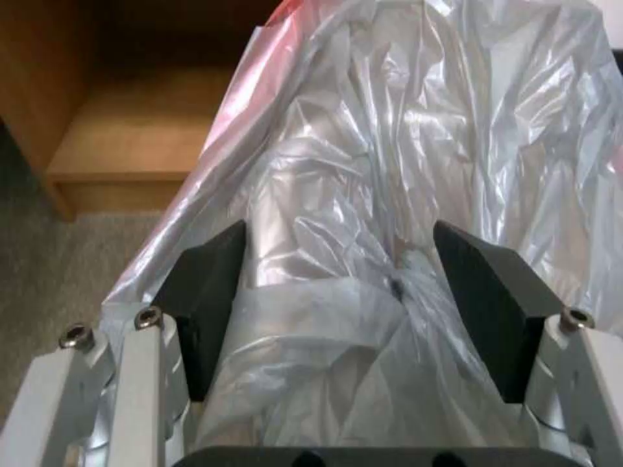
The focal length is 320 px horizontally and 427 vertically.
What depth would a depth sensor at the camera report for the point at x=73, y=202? ~0.422 m
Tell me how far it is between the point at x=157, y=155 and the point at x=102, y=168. ~0.065 m
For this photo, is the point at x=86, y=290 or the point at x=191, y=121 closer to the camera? The point at x=86, y=290
